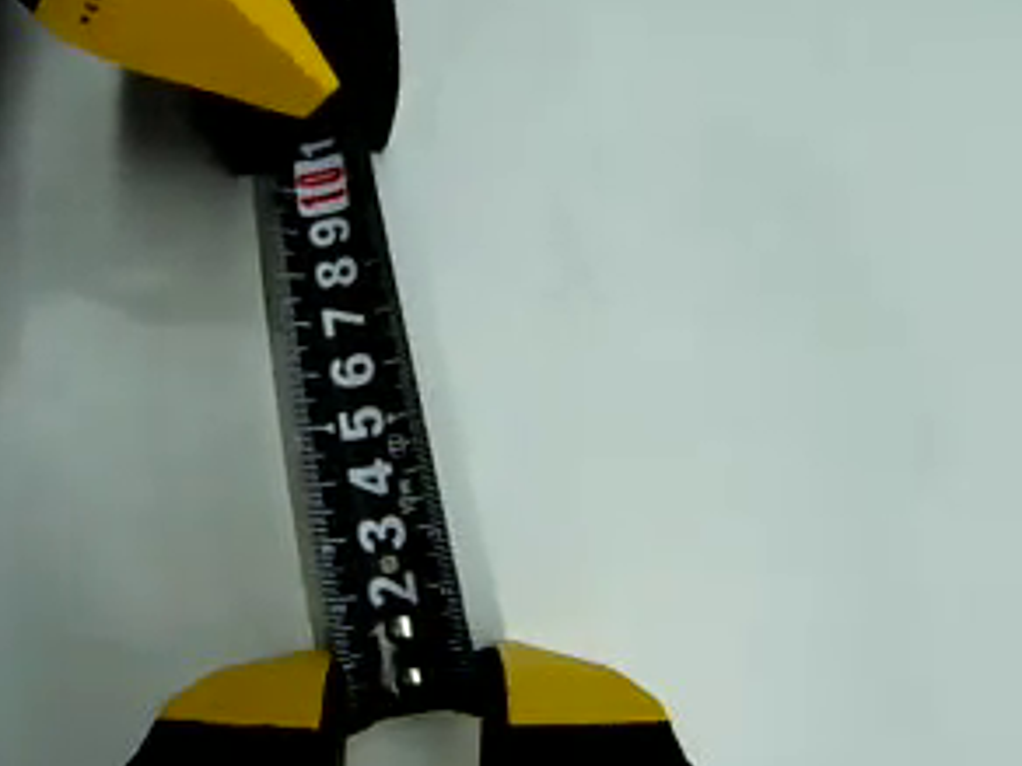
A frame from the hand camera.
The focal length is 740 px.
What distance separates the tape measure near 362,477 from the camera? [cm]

Roughly 11.7 cm

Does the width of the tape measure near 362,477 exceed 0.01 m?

Yep

